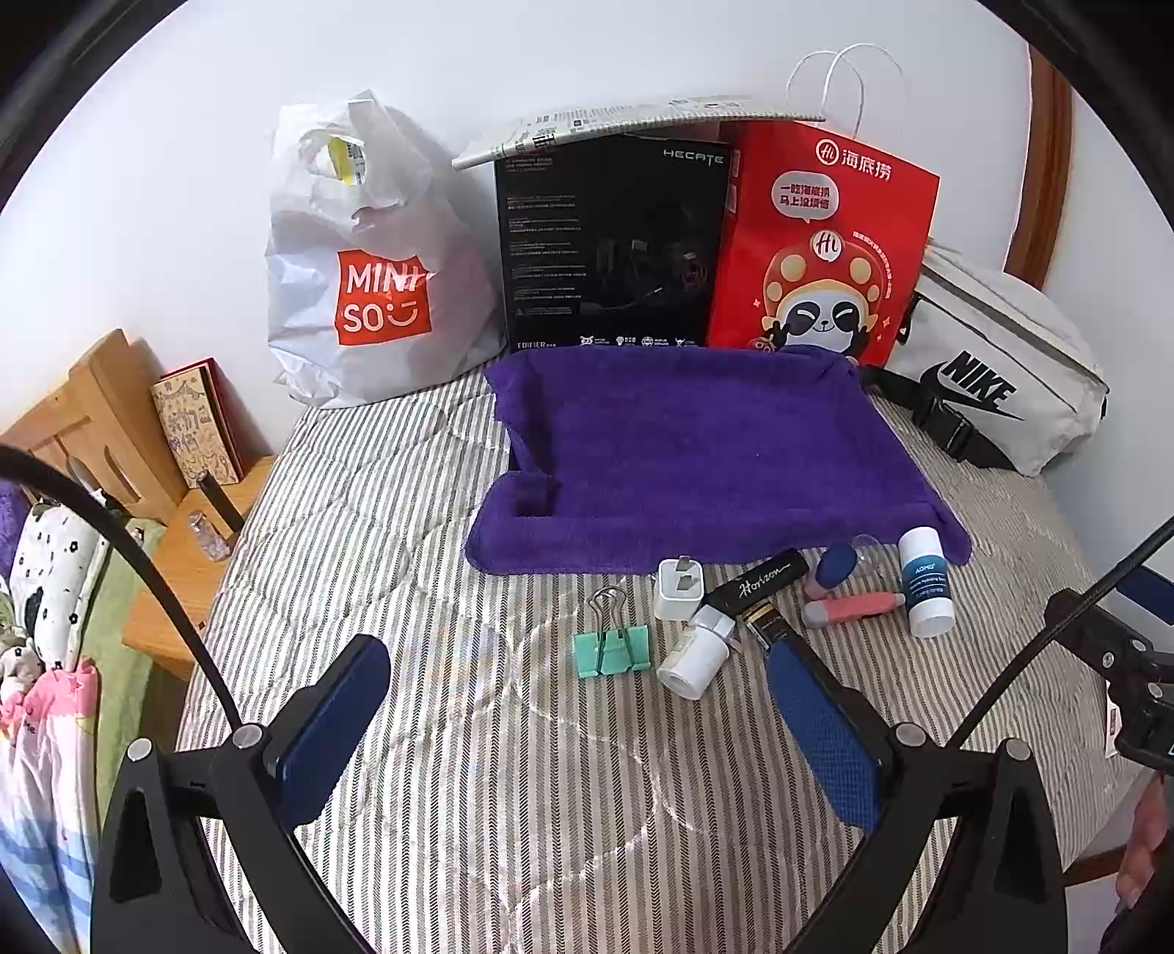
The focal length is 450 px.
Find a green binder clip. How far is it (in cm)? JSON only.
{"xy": [617, 647], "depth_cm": 23.9}
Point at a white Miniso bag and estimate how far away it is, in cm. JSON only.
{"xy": [381, 293], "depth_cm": 31.0}
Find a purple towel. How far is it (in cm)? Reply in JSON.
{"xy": [650, 455], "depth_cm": 34.9}
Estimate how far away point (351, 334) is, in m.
0.33
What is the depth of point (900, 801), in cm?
4.7
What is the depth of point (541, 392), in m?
0.39
